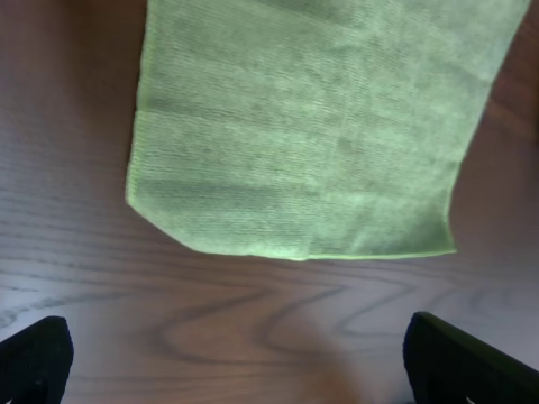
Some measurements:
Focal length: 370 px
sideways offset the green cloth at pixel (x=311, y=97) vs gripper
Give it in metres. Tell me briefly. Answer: Probably 0.054 metres to the right.
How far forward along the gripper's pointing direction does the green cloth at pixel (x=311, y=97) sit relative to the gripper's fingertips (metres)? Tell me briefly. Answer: About 0.180 metres along the axis.
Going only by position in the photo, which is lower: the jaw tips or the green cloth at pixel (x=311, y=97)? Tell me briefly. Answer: In the photo, the jaw tips appear lower than the green cloth at pixel (x=311, y=97).
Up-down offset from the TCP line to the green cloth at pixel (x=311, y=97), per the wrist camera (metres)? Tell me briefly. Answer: 0.029 metres up in the wrist view.
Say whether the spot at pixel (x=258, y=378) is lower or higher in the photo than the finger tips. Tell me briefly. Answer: In the photo, the spot at pixel (x=258, y=378) appears lower than the finger tips.
